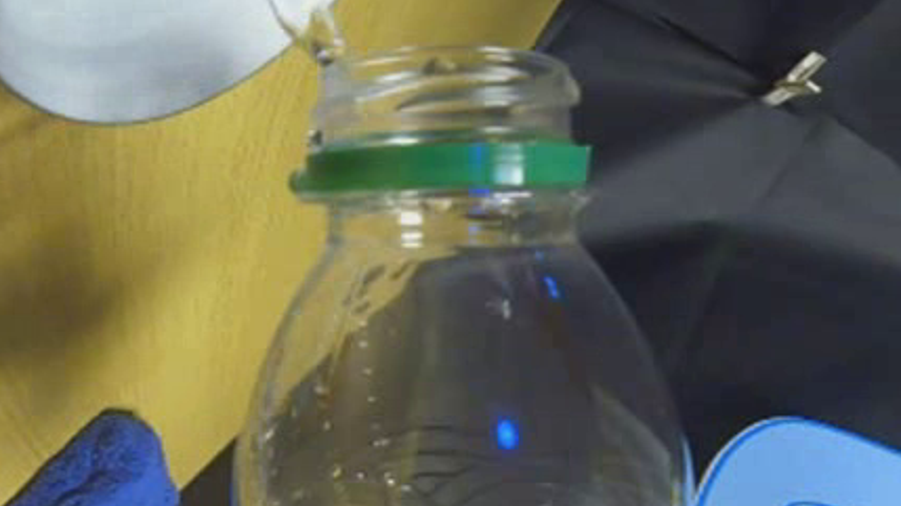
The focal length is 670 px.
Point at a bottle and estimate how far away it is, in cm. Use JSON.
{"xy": [458, 465], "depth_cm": 7.6}
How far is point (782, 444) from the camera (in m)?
0.505
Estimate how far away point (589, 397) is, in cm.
8.0
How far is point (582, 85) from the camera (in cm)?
69.3
